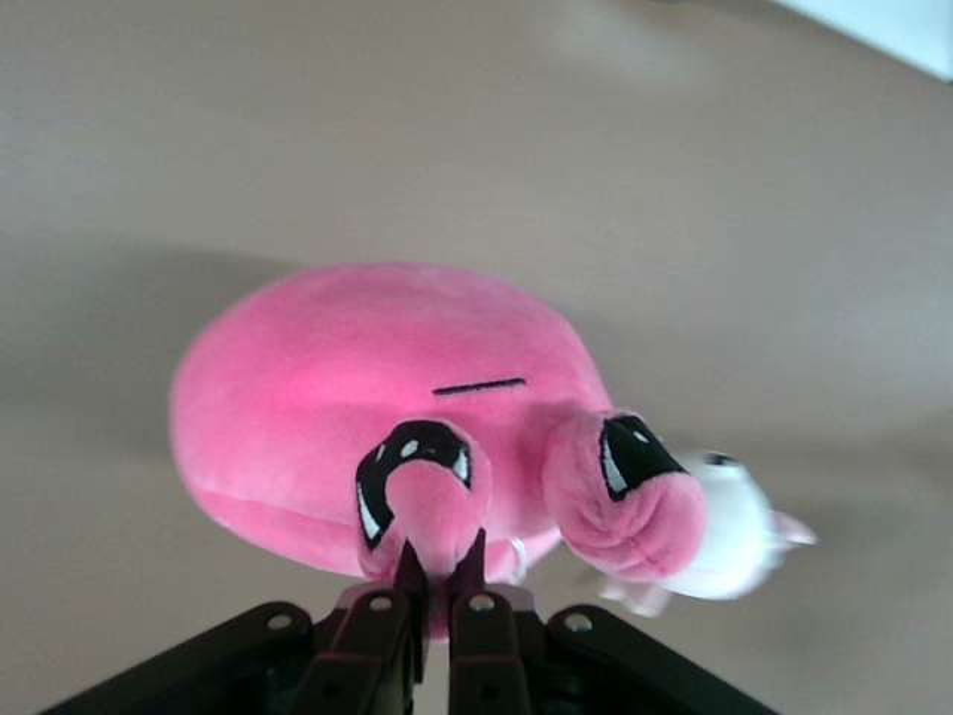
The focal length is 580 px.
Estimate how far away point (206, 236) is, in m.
0.409
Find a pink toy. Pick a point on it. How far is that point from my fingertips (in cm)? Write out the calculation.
Where the fingertips would meet: pixel (444, 582), depth ≈ 16.4 cm
Pink toy: pixel (374, 388), depth ≈ 20.2 cm
Forward = object depth - fingertip depth = 20.2 - 16.4 = 3.8 cm
Right of the fingertips ≈ -2.7 cm
Down from the fingertips ≈ -5.4 cm
Straight-line distance = sqrt(forward^2 + right^2 + down^2) = sqrt(3.8^2 + (-2.7)^2 + (-5.4)^2) = 7.1 cm
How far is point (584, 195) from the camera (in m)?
0.497
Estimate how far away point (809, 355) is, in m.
0.618
